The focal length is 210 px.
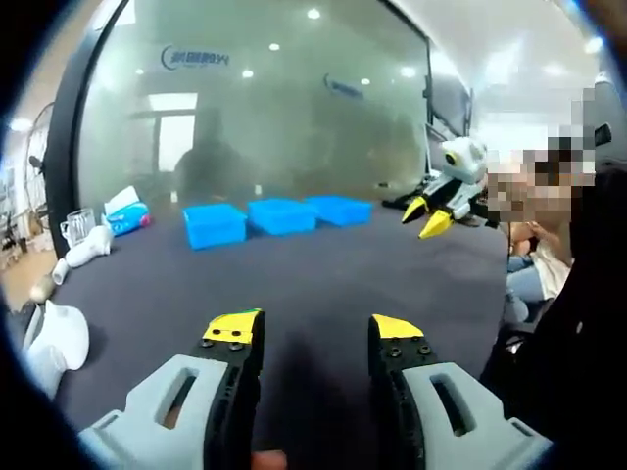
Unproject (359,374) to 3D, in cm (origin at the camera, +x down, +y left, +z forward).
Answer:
(11.0, -2.9, 12.7)

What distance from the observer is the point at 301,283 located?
25.9 cm

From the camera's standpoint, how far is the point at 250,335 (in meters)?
0.08

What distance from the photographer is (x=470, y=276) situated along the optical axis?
26.9 centimetres

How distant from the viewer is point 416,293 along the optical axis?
0.777ft

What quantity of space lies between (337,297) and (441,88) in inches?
37.08

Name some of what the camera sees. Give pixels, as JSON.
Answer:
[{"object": "frosted glass wall", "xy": [255, 109]}]

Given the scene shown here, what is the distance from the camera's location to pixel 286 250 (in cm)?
36.5

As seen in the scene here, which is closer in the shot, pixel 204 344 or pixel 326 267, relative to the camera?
pixel 204 344

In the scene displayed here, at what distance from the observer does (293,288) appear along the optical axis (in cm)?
24.5

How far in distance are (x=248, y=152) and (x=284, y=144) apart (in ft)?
0.46

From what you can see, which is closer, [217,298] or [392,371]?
[392,371]

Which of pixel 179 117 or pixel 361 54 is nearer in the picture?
pixel 179 117

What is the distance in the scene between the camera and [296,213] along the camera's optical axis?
43.9cm

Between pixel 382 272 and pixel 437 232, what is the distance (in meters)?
0.11

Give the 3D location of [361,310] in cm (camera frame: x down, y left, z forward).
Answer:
(8.7, -4.4, 20.7)

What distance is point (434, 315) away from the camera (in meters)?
0.19

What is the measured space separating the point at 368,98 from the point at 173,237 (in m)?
1.00
